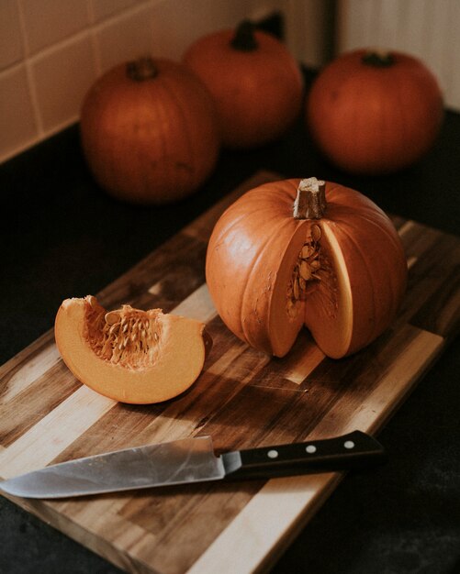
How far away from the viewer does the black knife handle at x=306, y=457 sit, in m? Looks like 0.920 metres.
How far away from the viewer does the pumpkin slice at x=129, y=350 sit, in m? Looks like 0.996 metres.
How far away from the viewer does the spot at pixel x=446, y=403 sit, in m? Looks like 1.015 metres.
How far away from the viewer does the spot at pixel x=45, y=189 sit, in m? Looks like 1.266 metres.
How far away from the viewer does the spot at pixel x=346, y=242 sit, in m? Looks like 0.965 metres.
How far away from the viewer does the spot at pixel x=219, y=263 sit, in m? Looks like 0.996 metres.
